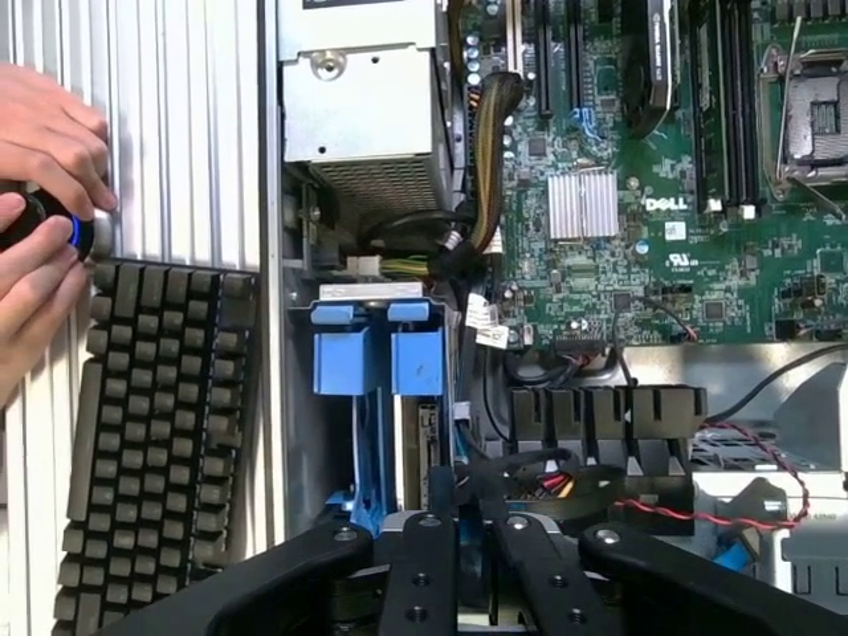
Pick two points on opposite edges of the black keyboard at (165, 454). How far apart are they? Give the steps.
Physical size ≈ 12.1 cm
Endpoints: (75, 444), (237, 463)
Size in pixels = √((237 − 75)² + (463 − 444)²) = 163 px
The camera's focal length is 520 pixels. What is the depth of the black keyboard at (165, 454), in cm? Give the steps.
Depth = focal length × physical size / size in pixels = 520 × 12.1 / 163 = 38.6 cm
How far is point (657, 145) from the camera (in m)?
0.346
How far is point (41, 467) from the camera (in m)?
0.410
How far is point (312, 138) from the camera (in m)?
0.218
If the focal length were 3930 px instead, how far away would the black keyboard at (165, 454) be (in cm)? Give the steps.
Depth = focal length × physical size / size in pixels = 3930 × 12.1 / 163 = 291.7 cm
